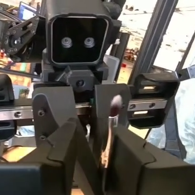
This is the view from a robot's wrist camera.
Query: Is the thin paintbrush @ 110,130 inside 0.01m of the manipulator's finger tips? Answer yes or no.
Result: No
